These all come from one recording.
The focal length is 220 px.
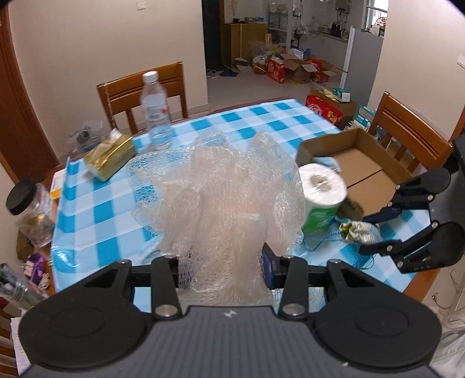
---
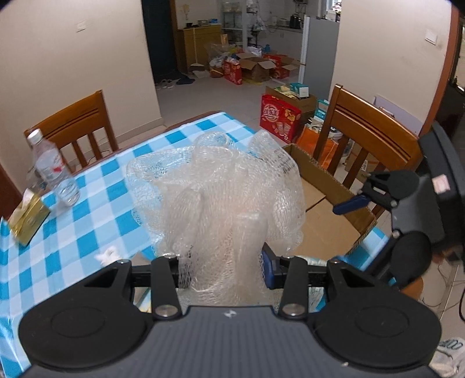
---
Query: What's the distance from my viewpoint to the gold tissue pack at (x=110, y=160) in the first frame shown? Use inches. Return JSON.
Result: {"result_in": 18.9}
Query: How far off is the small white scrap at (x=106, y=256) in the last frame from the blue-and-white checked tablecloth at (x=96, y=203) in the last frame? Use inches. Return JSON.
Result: {"result_in": 7.0}
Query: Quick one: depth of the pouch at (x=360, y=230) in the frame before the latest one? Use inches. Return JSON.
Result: {"result_in": 8.6}
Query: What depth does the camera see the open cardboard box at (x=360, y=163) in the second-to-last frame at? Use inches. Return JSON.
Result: {"result_in": 20.0}
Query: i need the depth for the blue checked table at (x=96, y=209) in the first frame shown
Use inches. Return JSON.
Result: {"result_in": 17.0}
